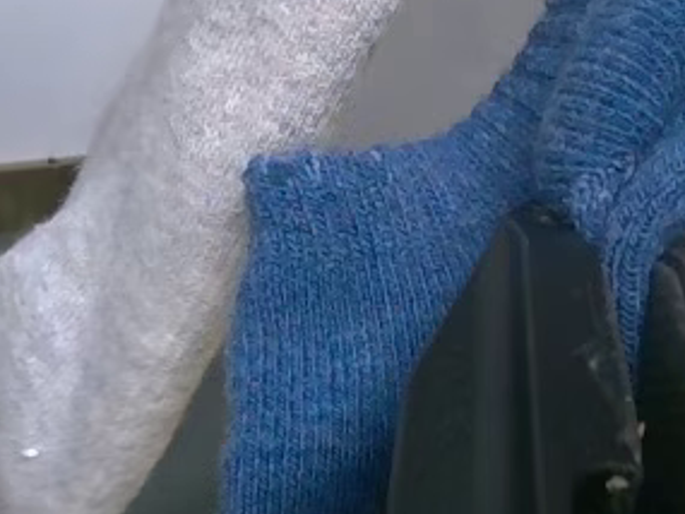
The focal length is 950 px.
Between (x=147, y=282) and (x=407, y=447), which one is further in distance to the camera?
(x=147, y=282)

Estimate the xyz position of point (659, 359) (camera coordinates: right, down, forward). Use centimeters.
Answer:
(2.6, 0.8, 7.5)

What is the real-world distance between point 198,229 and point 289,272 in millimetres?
32

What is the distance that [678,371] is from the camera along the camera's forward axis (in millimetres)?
71

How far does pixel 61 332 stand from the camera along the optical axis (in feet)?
0.504

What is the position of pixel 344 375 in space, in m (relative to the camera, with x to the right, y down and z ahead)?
(0.000, 0.012, 0.098)

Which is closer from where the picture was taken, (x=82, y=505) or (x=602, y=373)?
(x=602, y=373)

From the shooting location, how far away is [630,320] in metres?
0.082

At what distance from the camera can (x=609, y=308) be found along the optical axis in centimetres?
7.5

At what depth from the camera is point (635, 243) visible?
0.285 ft

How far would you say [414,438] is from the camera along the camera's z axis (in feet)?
0.229

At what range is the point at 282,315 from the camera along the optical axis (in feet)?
0.331

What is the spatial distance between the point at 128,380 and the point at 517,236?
0.255 feet

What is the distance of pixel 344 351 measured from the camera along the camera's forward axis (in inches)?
3.90

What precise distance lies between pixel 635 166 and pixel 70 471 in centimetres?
10.6

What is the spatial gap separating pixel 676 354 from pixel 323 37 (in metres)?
0.074

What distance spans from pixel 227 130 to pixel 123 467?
57mm

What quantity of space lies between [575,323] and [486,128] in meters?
0.040

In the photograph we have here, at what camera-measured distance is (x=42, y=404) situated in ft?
0.519

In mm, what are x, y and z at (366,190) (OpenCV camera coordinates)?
(3, -7, 105)
